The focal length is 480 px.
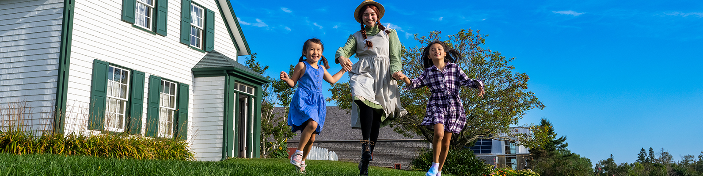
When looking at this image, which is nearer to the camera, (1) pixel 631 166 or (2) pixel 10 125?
(2) pixel 10 125

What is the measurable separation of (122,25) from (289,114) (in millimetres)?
7719

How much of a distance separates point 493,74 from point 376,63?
57.0ft

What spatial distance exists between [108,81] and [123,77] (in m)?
0.44

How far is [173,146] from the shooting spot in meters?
10.4

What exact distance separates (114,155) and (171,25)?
172 inches

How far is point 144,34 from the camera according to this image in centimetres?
1117

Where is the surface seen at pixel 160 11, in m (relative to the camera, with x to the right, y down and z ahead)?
(-4.55, -1.82, 11.48)

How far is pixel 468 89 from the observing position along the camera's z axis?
20.2 metres

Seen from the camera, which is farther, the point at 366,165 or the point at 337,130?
the point at 337,130

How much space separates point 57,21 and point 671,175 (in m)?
20.9

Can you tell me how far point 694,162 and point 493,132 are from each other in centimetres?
3242

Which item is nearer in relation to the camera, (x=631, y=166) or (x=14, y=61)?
(x=14, y=61)

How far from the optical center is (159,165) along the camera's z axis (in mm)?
3827

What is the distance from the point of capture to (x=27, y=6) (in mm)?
9826

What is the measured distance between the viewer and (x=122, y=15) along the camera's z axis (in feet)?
34.9

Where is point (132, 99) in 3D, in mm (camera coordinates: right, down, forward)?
(-4728, 254, 10390)

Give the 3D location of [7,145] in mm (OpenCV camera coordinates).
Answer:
(-5680, 945, 7907)

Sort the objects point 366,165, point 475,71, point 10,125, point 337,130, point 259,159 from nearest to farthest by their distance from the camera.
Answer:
1. point 366,165
2. point 10,125
3. point 259,159
4. point 475,71
5. point 337,130

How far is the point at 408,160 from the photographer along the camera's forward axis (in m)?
33.0

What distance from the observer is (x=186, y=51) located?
12.3 meters

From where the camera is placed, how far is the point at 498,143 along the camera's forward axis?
39889 millimetres

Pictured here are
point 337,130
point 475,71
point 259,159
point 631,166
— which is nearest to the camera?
point 259,159
